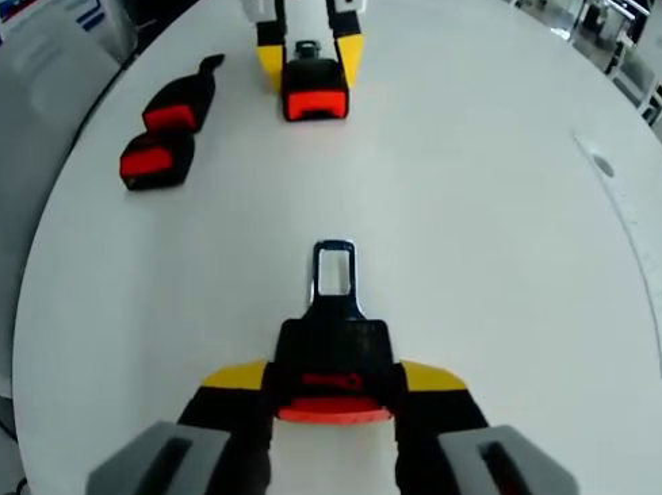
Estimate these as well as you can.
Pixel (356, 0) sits 158 mm from the camera.
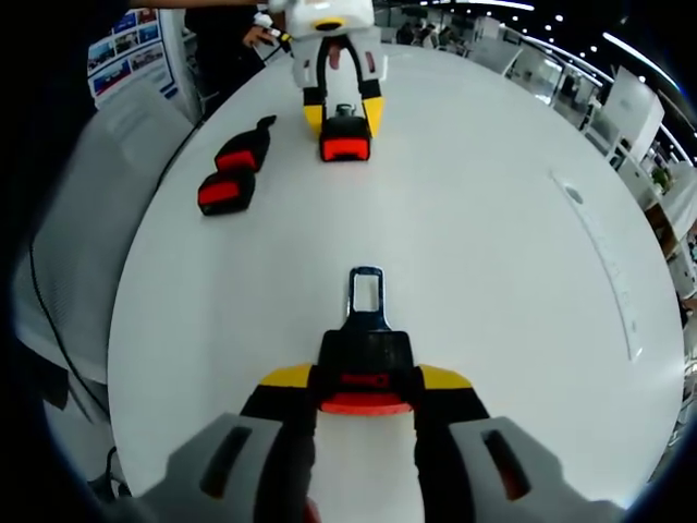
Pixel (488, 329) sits 138 mm from the camera.
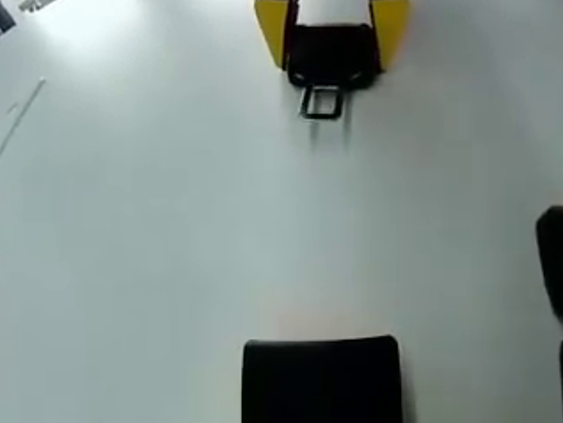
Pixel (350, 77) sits 200 mm from the camera.
